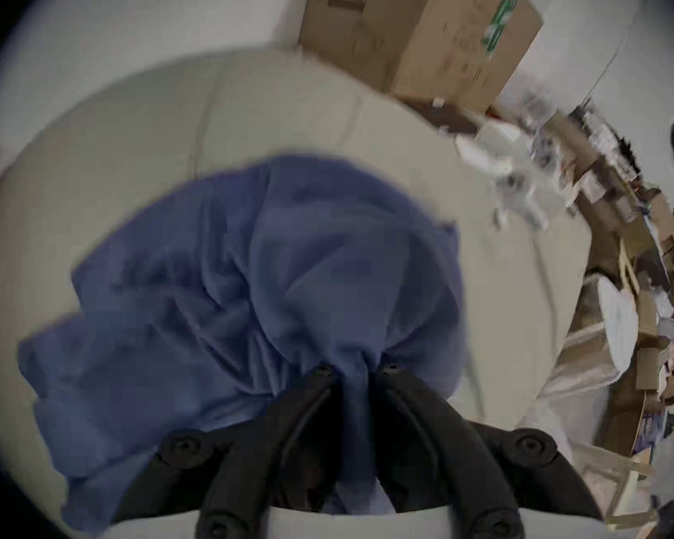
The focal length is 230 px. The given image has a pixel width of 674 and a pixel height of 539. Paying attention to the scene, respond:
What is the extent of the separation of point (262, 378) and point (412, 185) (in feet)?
0.854

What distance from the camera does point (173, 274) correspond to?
16.0 cm

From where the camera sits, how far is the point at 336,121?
0.996 ft

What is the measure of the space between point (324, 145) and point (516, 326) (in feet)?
1.038

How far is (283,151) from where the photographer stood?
0.812 feet

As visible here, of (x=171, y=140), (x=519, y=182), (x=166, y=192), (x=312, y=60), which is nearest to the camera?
(x=166, y=192)

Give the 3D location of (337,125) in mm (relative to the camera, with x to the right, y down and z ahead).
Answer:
(-3, -211, 299)

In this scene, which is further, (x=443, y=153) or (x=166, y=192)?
(x=443, y=153)

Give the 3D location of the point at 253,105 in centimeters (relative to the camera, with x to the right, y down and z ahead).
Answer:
(-13.9, -25.7, 29.3)

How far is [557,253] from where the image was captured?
28.8cm

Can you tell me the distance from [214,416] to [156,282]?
0.372ft

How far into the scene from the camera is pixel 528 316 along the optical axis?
208 mm

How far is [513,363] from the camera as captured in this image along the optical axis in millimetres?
178

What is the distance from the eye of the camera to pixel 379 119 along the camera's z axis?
339 mm

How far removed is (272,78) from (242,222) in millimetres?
398

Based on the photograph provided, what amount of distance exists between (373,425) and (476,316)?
0.163m

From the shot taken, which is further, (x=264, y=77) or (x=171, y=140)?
(x=264, y=77)

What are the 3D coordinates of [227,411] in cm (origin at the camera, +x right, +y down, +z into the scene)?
(-7.4, 9.4, 12.5)

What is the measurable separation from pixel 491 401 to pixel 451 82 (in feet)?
2.424

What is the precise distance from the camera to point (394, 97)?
1.400ft

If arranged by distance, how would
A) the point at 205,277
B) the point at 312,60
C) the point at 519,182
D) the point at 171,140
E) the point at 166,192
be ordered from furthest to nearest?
the point at 312,60 → the point at 519,182 → the point at 171,140 → the point at 166,192 → the point at 205,277

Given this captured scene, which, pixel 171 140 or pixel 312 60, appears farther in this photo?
pixel 312 60

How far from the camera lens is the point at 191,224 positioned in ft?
0.575
